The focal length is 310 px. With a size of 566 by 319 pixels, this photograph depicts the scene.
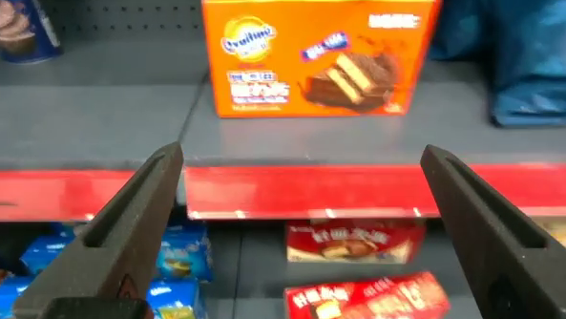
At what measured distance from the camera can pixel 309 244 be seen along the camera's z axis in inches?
23.14

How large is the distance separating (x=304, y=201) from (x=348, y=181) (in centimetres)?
3.6

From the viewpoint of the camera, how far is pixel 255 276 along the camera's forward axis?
0.59 meters

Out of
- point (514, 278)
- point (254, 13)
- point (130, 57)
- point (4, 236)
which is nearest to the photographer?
point (514, 278)

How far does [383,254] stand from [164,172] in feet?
1.89

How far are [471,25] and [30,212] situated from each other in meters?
0.46

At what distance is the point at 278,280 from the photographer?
0.59 metres

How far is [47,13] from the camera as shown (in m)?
0.45

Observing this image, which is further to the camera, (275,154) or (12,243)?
(12,243)

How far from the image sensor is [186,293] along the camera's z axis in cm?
44.7

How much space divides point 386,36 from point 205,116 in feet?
0.54

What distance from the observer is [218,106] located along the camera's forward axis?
0.27m

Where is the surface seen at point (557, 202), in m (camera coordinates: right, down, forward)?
(0.210, 0.033, 0.237)

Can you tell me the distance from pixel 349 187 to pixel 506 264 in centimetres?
15.7

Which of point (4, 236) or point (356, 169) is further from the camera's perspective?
point (4, 236)

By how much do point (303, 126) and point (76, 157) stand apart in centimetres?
18.2

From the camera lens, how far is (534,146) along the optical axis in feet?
0.79

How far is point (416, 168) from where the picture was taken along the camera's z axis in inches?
9.01

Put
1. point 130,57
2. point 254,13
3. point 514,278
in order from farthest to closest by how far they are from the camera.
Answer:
1. point 130,57
2. point 254,13
3. point 514,278

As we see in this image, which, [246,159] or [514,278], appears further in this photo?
[246,159]

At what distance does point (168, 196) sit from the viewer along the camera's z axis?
0.11m

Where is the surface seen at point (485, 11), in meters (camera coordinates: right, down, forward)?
(0.212, -0.155, 0.326)

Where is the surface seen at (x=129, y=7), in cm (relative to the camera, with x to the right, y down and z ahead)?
(-22.0, -21.8, 44.5)
